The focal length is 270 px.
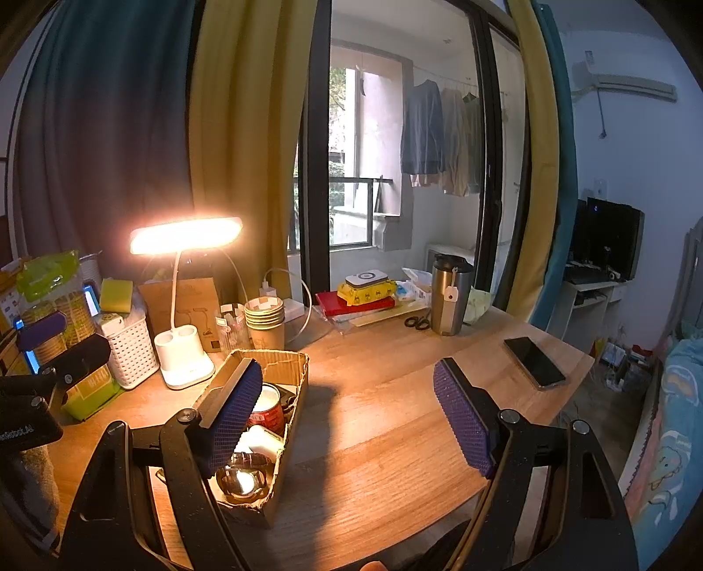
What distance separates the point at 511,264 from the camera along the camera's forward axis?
111.1 cm

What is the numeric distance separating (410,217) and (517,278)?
1.531 metres

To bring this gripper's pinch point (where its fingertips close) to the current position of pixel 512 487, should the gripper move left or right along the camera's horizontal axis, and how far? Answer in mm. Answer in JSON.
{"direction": "right", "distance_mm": 39}

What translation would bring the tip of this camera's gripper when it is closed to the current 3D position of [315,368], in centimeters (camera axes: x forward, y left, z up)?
(34.8, 5.9, -11.2)

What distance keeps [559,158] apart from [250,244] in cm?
123.3

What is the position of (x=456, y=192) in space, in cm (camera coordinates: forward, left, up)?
(157.2, -70.2, 61.3)

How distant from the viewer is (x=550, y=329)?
102.7 cm

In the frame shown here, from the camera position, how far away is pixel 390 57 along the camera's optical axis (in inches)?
68.14

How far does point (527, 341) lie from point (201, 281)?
0.668 m

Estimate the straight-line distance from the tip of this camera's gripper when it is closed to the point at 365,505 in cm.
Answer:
22.9

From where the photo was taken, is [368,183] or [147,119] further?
[368,183]

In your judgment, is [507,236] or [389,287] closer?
[389,287]

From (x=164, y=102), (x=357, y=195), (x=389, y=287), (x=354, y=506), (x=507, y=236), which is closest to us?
(x=354, y=506)

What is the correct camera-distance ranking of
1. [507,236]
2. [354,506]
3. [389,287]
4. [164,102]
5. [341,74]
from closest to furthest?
[354,506]
[164,102]
[389,287]
[507,236]
[341,74]

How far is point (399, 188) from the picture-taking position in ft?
7.647

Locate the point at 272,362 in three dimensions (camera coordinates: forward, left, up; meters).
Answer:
(0.417, 0.122, -0.122)

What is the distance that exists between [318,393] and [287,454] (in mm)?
153

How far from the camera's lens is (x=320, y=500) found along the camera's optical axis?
9.26 inches

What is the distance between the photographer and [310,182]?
2.299ft

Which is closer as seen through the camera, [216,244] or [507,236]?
[216,244]

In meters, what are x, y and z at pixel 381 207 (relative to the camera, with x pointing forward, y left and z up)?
(2.548, -0.330, 0.772)

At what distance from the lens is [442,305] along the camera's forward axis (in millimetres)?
531

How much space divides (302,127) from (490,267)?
1.045 metres

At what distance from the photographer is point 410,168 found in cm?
171.7

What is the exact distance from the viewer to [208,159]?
465 millimetres

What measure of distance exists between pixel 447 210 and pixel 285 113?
2.427 metres

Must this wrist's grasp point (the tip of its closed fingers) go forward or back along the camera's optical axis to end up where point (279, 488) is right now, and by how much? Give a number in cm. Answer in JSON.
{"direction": "forward", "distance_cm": 10.0}
